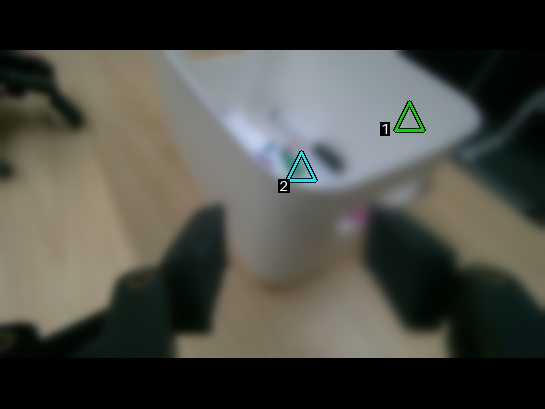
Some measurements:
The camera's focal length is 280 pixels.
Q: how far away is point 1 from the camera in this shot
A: 24.8cm.
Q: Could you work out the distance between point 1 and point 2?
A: 12.6cm.
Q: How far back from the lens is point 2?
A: 33.2cm.
